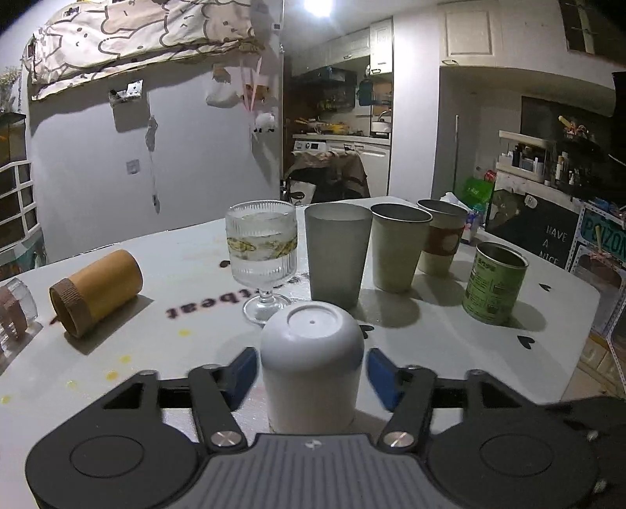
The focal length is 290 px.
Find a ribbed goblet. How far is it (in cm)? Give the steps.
Pixel: (261, 255)
Endpoints: (231, 264), (296, 260)
Apparent span = sqrt((296 - 231)**2 + (264 - 260)**2) = 65 px
Physical span ~ 6.6 cm
Distance = focal length * physical span / apparent span = 290 * 6.6 / 65 = 29.4 cm
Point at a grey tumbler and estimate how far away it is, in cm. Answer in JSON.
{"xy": [337, 255], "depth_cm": 30.7}
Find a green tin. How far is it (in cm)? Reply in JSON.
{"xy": [495, 288], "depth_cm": 29.2}
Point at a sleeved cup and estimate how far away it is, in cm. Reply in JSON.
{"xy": [441, 243], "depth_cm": 38.8}
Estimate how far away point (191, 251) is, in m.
0.49
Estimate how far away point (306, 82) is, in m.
2.63
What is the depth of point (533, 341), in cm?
28.1
